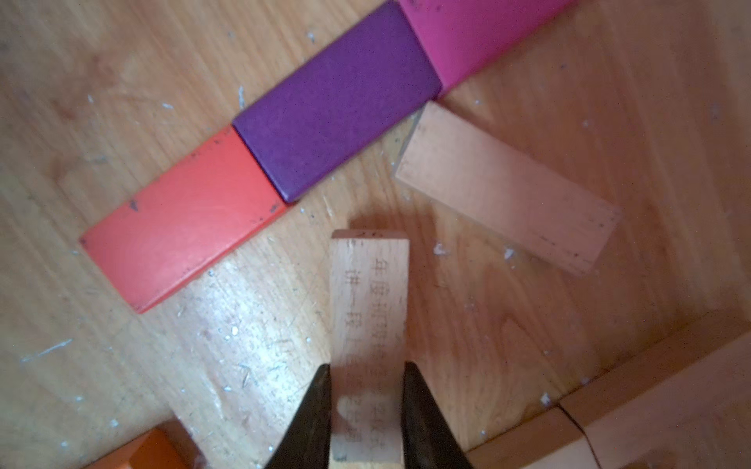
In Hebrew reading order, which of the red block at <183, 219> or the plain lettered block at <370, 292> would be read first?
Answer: the plain lettered block
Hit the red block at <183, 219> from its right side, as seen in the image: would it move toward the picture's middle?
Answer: no
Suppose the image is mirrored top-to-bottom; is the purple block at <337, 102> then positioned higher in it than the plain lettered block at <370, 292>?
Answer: no
